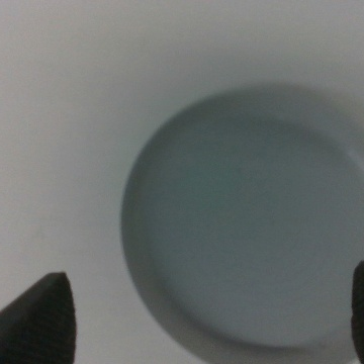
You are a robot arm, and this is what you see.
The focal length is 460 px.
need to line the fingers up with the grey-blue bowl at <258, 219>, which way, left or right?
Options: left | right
right
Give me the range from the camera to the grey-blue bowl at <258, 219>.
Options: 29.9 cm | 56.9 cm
29.9 cm
